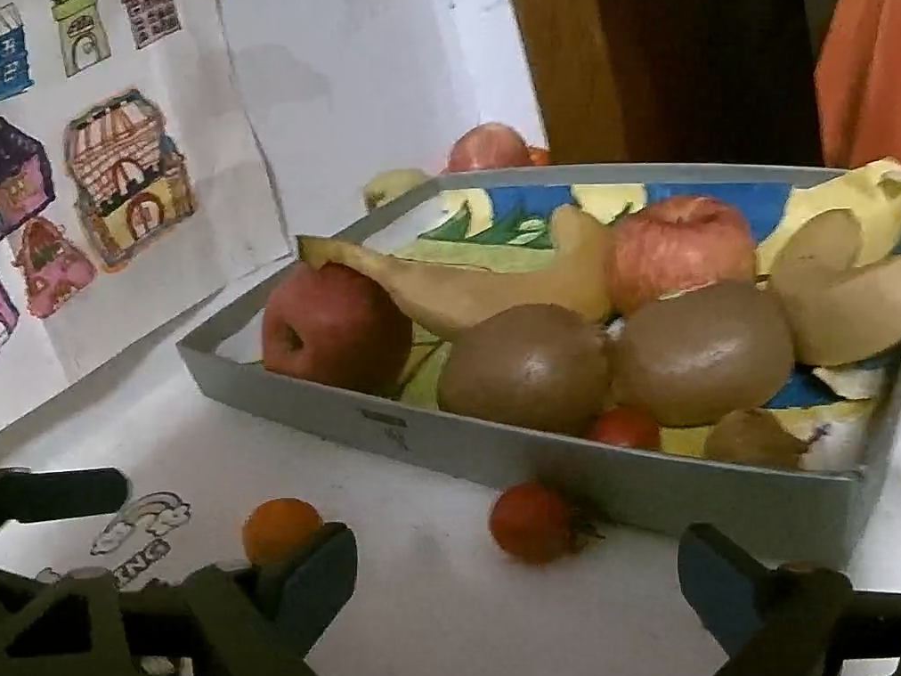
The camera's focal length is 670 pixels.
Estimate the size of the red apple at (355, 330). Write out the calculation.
True size ≈ 6.8 cm
Edge pixels: (265, 309), (411, 343)
Size in pixels = √((411 - 265)² + (343 - 309)²) = 150 px
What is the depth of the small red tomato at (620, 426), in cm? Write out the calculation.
True size ≈ 2.2 cm
Edge pixels: (595, 422), (660, 433)
Size in pixels = √((660 - 595)² + (433 - 422)²) = 66 px
Depth = focal length × true size / size in pixels = 670 × 2.2 / 66 = 22.3 cm
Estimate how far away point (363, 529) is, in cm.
24.0
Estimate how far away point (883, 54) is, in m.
0.511
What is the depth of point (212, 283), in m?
0.422
